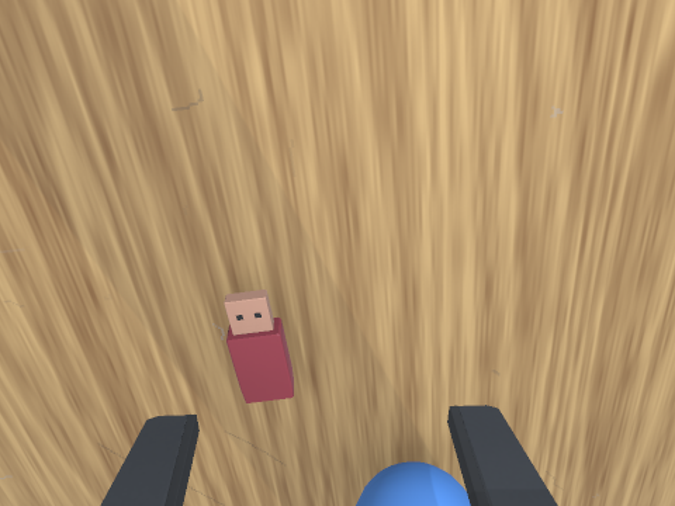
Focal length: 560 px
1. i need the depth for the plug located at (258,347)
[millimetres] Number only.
164
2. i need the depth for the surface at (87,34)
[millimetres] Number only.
125
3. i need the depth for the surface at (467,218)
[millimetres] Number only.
154
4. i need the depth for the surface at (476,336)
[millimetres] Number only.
177
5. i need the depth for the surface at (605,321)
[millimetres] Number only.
176
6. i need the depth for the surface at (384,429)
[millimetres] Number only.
197
